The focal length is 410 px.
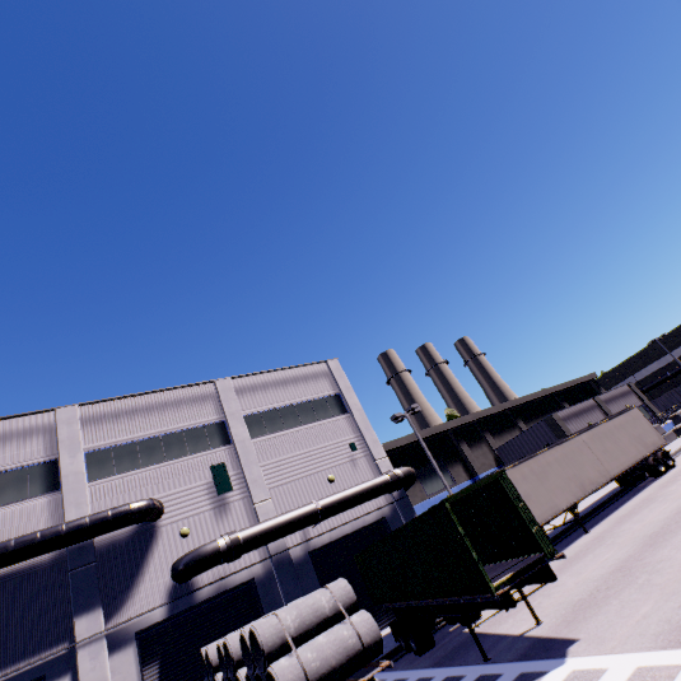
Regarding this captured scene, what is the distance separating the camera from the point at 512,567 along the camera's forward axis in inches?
426

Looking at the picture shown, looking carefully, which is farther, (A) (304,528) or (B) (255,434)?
(B) (255,434)

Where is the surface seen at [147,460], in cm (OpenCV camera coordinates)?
(-980, 599, 2039)

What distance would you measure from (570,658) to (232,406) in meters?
18.7

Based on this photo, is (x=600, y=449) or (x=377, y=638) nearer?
(x=377, y=638)

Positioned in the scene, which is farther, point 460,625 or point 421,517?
point 460,625

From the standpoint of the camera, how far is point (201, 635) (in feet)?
57.3

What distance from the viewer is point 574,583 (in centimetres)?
1364

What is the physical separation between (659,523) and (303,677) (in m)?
14.3

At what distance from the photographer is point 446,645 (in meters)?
14.0

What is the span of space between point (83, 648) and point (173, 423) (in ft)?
31.6

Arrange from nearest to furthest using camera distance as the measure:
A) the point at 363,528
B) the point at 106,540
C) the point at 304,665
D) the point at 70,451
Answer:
the point at 304,665 < the point at 106,540 < the point at 70,451 < the point at 363,528

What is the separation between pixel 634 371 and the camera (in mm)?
66488

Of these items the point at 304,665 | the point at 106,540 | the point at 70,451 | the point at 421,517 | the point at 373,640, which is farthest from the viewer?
the point at 70,451

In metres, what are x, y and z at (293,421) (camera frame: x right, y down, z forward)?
(-2.97, 4.95, 25.12)

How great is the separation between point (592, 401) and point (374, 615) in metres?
33.4

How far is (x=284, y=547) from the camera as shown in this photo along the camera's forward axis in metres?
20.3

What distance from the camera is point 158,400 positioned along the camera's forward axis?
2232 cm

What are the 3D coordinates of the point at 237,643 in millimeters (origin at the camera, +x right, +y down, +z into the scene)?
(-2642, 7626, 10546)

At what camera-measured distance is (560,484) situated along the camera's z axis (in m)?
21.2

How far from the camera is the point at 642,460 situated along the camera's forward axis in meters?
25.0

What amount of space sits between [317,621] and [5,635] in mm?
13905

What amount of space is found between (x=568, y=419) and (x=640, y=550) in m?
28.5
